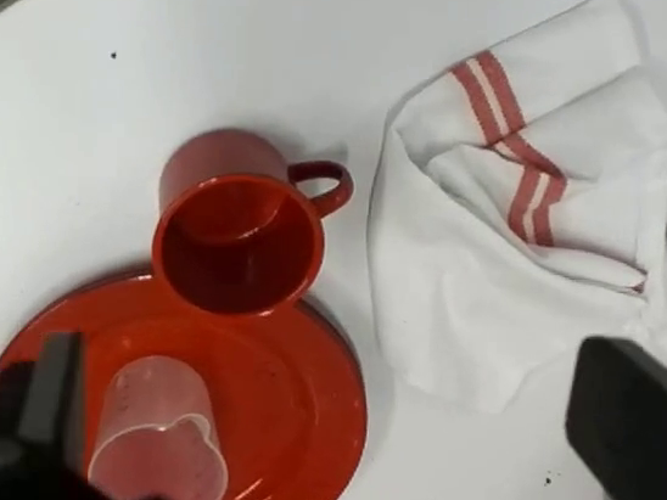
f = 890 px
Input: I need to know which of the surface at x=603, y=404 and the surface at x=203, y=376 is farther from the camera.
Output: The surface at x=203, y=376.
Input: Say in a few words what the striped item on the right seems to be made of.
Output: Woven fabric, possibly cotton.
Input: So how far away from us is the surface at x=650, y=459 in this picture?
Output: 15.0 cm.
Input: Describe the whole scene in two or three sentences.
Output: A red mug lies on its side, partly over a red plate that also holds a translucent plastic cup. To the right is a crumpled white cloth with red stripes, all on a white surface. Dark gripper fingers show at the lower left and right edges.
Input: How far does the camera sit from the red plate located at x=302, y=409?
Output: 62.6 cm.
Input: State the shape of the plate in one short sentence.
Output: The plate is round.
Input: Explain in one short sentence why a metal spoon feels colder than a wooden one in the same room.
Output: Metal conducts heat away from your hand faster than wood does.
Input: Along the viewing direction, how far away is the red mug located at x=228, y=166?
Output: 47.9 cm.
